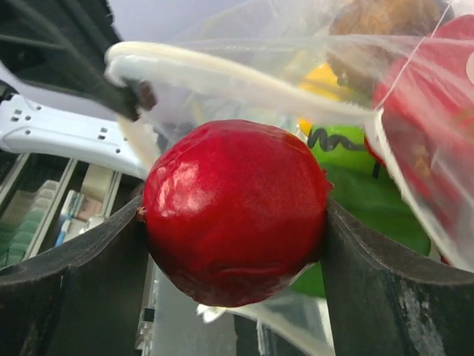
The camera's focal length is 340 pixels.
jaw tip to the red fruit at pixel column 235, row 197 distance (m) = 0.04
